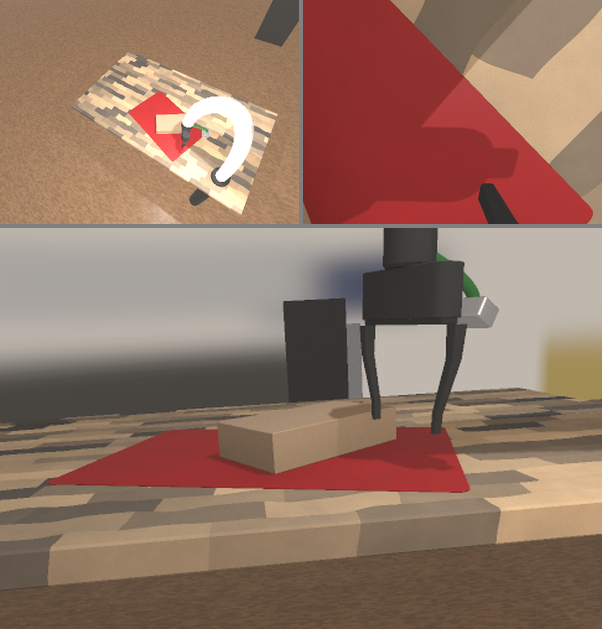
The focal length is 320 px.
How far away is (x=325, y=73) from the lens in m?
0.134

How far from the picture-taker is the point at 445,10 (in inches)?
5.21

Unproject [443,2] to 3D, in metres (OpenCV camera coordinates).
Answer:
(-0.005, -0.044, 0.131)

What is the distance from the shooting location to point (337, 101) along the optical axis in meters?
0.141

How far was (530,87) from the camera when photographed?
0.155m

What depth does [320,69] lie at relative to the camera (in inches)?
5.22

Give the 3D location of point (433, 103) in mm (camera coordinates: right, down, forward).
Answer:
(-10, -4, 150)

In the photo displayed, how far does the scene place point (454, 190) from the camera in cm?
17.7

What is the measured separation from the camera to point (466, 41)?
0.460 feet

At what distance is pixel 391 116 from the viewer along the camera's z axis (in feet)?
0.491

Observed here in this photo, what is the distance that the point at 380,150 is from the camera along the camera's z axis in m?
0.157
